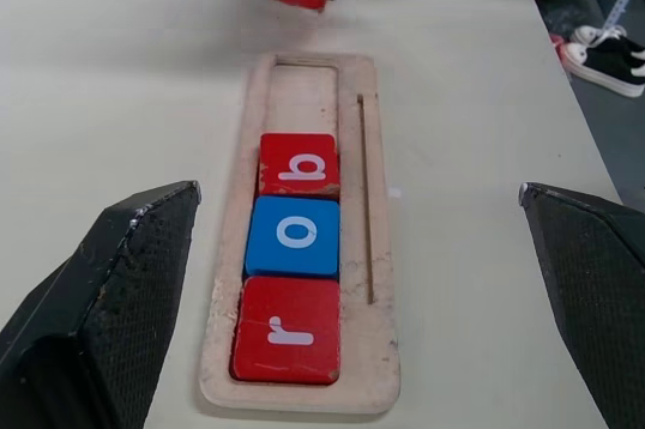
In the depth comparison of the narrow pale wooden tray at [300, 91] and the block at [287, 337], the closer one is the block.
The narrow pale wooden tray at [300, 91] measures 6.0 cm across.
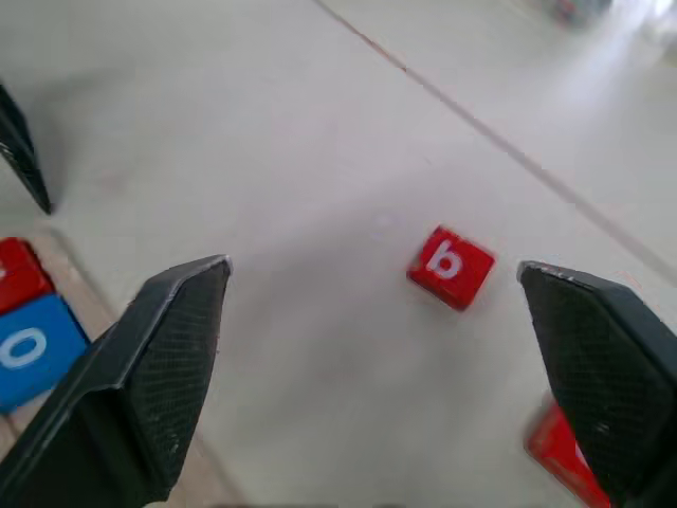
In the depth comparison of the narrow pale wooden tray at [95, 320] and the block at [450, 267], the closer one is the narrow pale wooden tray.
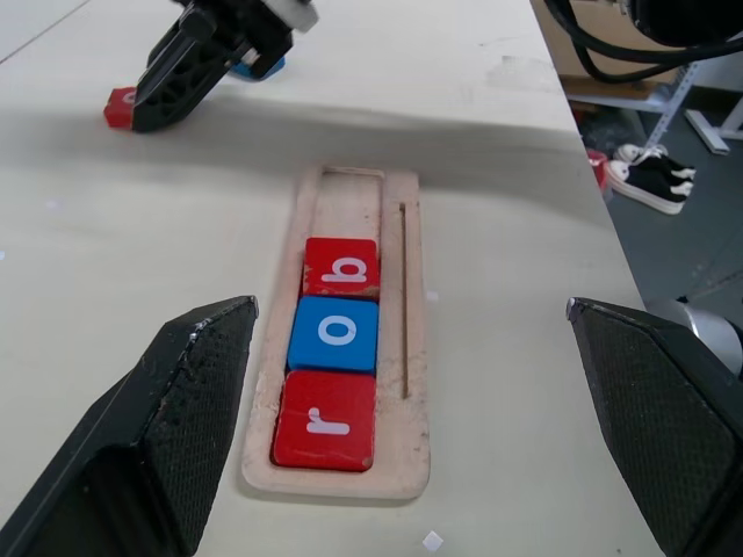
In the depth comparison of the narrow pale wooden tray at [341, 202] and the block at [326, 414], the closer one is the block.
